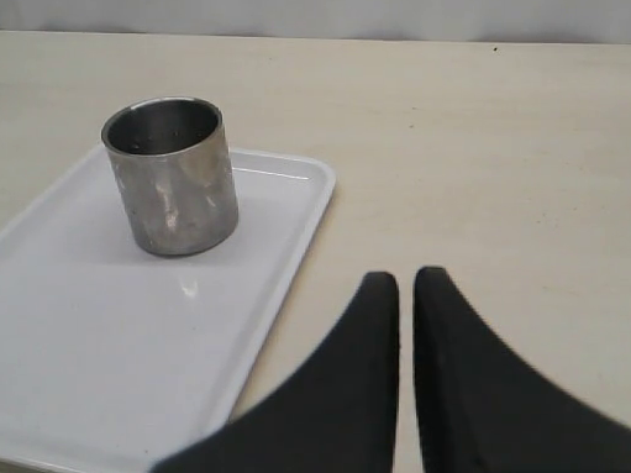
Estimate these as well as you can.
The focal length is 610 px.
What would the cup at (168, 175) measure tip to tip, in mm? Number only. 107
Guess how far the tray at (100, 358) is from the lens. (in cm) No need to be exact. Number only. 33
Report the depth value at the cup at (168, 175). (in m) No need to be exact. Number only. 0.36
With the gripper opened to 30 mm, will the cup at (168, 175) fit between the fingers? no
